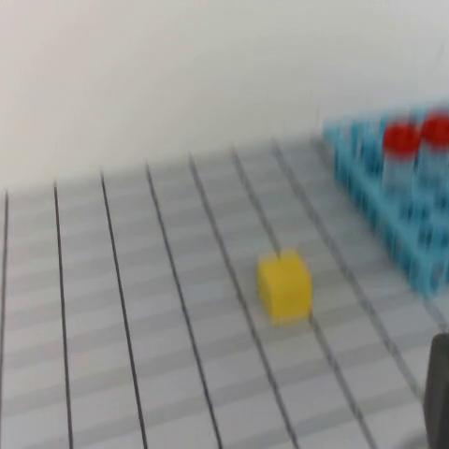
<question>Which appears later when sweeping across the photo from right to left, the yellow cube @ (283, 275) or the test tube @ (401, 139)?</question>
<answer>the yellow cube</answer>
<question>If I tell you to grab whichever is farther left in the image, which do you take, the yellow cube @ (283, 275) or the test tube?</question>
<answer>the yellow cube</answer>
